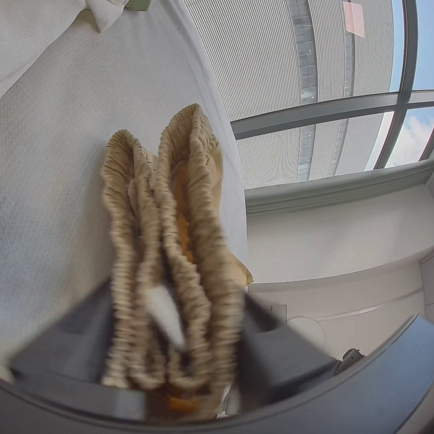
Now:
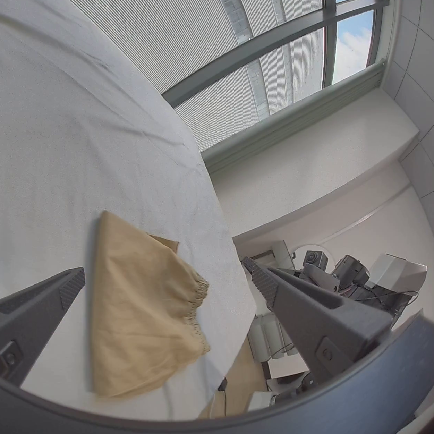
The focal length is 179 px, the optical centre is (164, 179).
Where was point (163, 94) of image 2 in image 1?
[230, 122]
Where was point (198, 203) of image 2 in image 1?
[240, 240]
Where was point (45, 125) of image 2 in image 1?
[176, 104]
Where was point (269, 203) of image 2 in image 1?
[287, 263]
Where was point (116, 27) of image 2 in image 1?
[213, 44]
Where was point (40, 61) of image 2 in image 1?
[175, 42]
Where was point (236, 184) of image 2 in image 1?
[262, 234]
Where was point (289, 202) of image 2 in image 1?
[307, 269]
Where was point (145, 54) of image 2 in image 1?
[229, 79]
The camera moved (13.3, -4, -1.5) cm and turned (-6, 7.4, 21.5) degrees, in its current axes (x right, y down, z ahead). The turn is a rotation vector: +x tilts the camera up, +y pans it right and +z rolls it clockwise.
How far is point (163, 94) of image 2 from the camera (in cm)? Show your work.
Same point in image 1: (230, 122)
Lens distortion: too large to triangulate
Estimated depth ≈ 135.2 cm
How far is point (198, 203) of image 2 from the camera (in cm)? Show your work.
Same point in image 1: (240, 240)
Lens distortion: too large to triangulate
Estimated depth ≈ 75.6 cm
